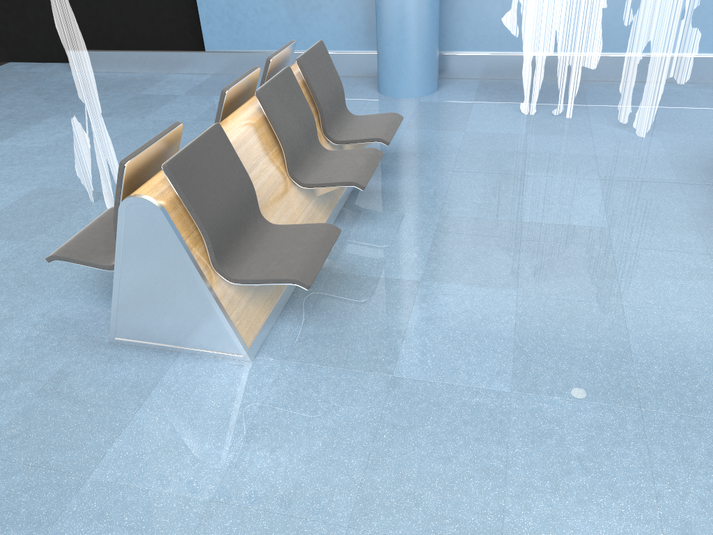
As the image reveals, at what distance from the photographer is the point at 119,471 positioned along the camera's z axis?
89.7 inches

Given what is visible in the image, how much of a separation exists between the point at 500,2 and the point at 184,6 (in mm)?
3531

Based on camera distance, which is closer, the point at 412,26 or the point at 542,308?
the point at 542,308

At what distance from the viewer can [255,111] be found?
329 cm

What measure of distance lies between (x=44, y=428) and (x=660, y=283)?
2907 mm

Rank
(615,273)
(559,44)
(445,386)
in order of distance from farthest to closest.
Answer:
(559,44) > (615,273) > (445,386)

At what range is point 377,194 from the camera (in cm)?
413

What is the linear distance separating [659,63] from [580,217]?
1.59 m

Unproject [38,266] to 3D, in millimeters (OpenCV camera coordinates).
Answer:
(-1833, -6, 3560)

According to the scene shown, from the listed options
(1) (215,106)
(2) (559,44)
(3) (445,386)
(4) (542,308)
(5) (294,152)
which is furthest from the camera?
(1) (215,106)

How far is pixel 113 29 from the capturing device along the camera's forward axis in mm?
7355

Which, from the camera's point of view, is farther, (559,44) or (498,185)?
(559,44)

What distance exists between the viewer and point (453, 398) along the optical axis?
2.50 m

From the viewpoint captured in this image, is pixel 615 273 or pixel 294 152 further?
pixel 294 152

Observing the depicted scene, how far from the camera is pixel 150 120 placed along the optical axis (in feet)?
18.6

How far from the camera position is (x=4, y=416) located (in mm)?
2546

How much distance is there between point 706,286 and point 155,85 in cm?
571

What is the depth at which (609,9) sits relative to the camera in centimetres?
566

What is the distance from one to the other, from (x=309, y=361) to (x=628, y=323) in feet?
4.84

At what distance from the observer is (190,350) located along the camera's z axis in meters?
2.82

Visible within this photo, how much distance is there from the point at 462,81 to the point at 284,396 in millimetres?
4564

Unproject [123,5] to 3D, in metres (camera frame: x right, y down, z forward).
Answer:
(-2.70, -3.04, 7.16)

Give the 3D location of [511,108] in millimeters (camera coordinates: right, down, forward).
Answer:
(1368, -1405, 5451)
